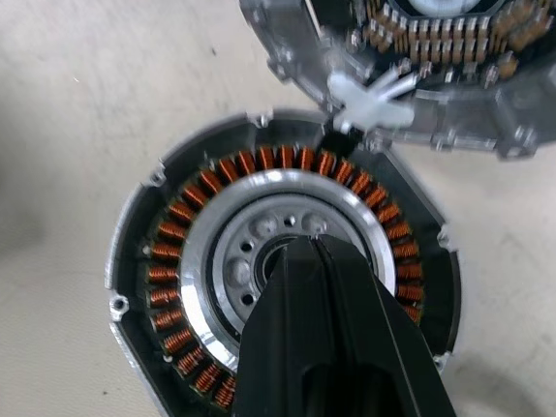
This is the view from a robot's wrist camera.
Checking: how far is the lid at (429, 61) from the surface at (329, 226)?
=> About 2.0 in apart.
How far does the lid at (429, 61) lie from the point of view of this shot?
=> Depth: 3.7 in.
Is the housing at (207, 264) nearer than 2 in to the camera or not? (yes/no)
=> No.
